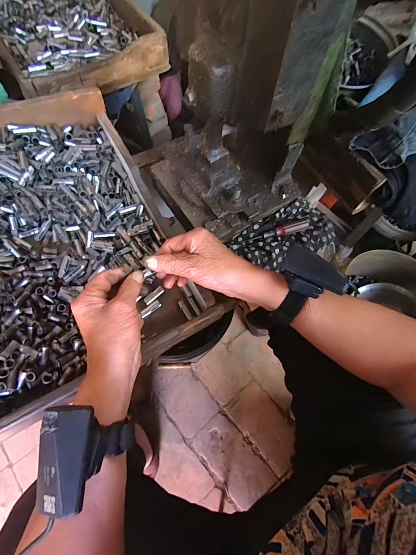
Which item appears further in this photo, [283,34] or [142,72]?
[142,72]

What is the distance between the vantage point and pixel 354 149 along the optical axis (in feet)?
1.56

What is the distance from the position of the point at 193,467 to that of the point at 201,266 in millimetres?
598

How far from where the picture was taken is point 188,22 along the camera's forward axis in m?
0.32

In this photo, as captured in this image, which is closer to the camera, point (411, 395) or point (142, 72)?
point (411, 395)

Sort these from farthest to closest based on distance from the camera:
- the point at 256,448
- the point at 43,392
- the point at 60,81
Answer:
the point at 256,448 → the point at 60,81 → the point at 43,392

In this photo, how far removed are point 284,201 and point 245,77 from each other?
243 millimetres

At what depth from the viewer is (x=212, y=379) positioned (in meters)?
0.76

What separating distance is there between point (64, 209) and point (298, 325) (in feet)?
1.42

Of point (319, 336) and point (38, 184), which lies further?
point (38, 184)

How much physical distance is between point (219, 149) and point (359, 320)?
315 millimetres

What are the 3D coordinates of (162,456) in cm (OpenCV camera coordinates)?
(-11.5, 44.9, 67.1)

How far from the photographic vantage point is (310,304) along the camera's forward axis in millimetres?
297

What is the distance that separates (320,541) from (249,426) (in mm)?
483

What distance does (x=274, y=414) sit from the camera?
72.6 centimetres

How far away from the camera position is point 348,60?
0.54 metres

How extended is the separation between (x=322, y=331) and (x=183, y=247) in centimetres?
18.8

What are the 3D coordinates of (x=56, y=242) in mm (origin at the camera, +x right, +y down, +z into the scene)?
(-265, -61, 467)

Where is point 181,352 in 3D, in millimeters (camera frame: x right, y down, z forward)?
(-67, 185, 664)

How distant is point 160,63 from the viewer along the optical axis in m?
0.62

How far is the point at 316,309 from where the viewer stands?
296mm

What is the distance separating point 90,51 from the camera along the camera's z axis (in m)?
0.61

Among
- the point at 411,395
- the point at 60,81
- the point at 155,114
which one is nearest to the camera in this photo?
the point at 411,395
